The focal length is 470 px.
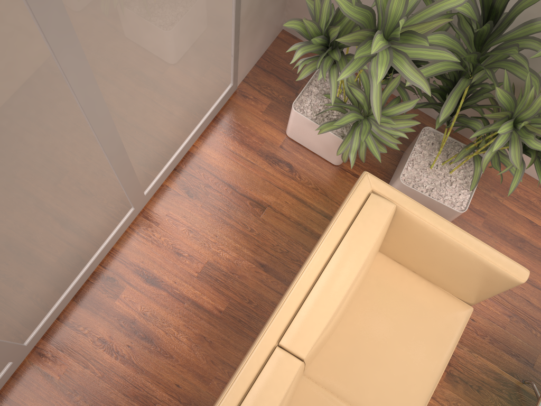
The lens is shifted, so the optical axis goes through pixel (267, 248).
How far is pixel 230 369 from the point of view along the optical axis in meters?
2.60

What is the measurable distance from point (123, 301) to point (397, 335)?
1507 mm

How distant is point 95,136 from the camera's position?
1895 mm

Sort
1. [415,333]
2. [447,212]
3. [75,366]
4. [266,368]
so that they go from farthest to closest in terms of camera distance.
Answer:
[447,212]
[75,366]
[415,333]
[266,368]

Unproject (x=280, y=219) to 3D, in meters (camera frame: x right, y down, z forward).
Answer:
(0.08, -0.18, 2.88)

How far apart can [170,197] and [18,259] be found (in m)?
1.10

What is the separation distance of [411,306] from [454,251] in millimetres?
390

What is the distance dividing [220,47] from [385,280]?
151cm

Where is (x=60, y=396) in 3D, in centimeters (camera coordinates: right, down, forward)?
(-110, 79, 249)

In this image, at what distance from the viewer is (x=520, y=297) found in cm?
287

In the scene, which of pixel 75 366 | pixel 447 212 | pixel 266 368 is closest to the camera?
pixel 266 368

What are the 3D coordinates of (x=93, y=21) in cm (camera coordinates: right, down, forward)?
(-56, -73, 150)

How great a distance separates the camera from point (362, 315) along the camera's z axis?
233 centimetres

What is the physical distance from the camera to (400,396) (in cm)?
223

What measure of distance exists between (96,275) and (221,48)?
1440mm

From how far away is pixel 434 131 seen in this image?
2.80 m

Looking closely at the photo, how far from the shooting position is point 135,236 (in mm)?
2764

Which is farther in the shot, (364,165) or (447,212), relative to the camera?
(364,165)

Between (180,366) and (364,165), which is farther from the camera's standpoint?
(364,165)

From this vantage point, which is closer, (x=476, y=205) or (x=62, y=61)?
(x=62, y=61)

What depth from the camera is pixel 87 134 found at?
6.03 ft

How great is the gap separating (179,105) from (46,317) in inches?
51.9

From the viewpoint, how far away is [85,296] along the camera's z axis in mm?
2644
